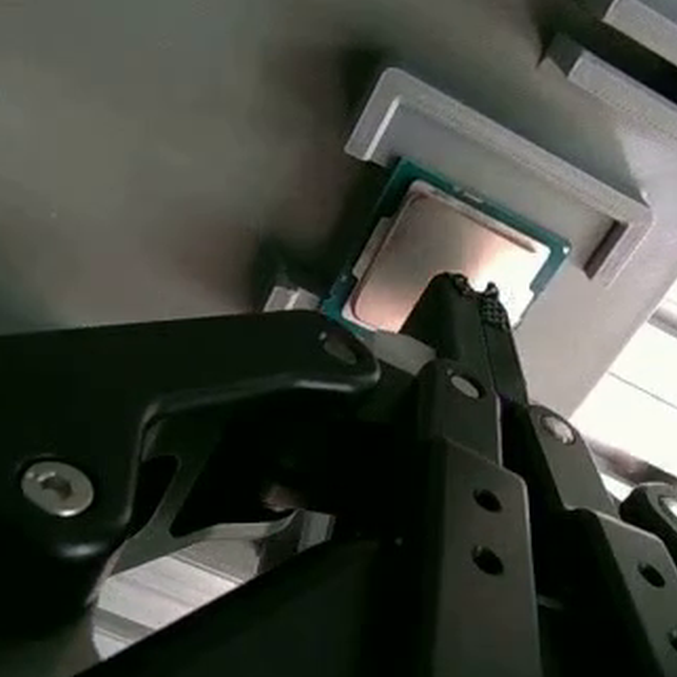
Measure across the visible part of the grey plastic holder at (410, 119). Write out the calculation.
Physical span ≈ 5.8 cm
Edge pixels: (364, 105), (635, 246)
Span in the image = √((635 − 364)² + (246 − 105)²) = 305 px
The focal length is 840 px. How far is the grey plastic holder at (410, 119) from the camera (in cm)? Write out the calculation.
Depth = focal length × physical span ÷ span in the image = 840 × 5.8 ÷ 305 = 16.0 cm
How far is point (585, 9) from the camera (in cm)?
14.5
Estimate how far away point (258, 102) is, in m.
0.16
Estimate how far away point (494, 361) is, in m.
0.14
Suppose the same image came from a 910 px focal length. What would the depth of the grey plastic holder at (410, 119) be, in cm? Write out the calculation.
Depth = focal length × physical span ÷ span in the image = 910 × 5.8 ÷ 305 = 17.3 cm
